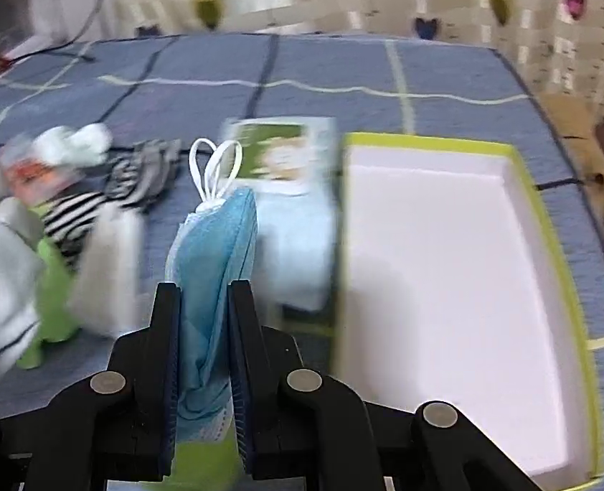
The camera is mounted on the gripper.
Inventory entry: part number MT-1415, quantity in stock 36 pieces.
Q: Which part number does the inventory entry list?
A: MT-1415
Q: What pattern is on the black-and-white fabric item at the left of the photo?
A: Stripes
Q: Depth comparison between pixel (349, 82) and the green picture label located at (282, 161): which is farther?
A: pixel (349, 82)
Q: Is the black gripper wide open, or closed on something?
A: The gripper is closed on something.
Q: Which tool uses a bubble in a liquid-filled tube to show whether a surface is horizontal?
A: A spirit level
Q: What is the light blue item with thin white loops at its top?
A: It is a folded disposable face mask.
Q: Straight-line distance, the green picture label located at (282, 161) to pixel (221, 370)? Report lengths in cm. Roughly is fine. Number only.
A: 18
